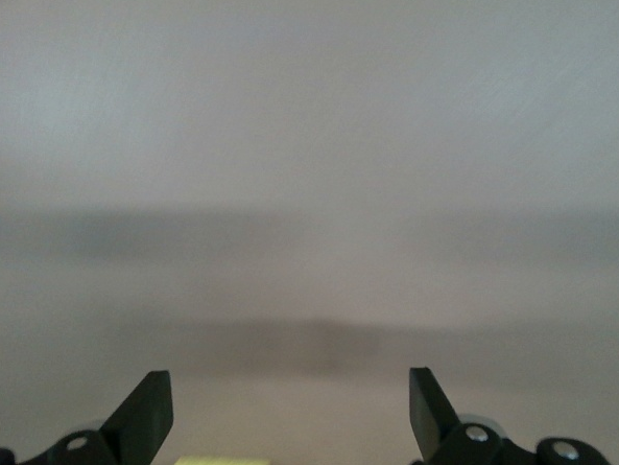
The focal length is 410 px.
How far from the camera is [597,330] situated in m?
0.234

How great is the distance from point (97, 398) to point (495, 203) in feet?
0.919

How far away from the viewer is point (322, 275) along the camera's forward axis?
241 millimetres

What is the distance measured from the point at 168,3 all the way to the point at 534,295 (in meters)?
0.267

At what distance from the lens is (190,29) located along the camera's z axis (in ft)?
0.733

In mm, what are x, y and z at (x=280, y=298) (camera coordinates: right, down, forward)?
(-18, 40, 246)

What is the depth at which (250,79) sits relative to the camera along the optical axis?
22.5cm

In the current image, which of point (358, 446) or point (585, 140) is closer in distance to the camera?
point (585, 140)

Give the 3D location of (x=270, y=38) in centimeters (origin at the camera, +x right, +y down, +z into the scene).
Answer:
(-2.1, -10.7, 22.1)

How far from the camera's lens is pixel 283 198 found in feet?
0.771

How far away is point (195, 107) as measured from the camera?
0.231 m

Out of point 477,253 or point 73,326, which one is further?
point 73,326

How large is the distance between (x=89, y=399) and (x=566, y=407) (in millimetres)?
306

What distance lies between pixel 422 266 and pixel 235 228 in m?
0.112

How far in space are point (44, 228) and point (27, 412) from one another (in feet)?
0.424

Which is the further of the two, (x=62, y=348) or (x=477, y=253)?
(x=62, y=348)

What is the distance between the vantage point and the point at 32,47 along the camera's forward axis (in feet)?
0.763

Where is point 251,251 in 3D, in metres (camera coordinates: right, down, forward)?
(-0.035, 0.011, 0.242)

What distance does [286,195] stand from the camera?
0.235 m

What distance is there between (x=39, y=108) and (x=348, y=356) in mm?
237

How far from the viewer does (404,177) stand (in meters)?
0.227
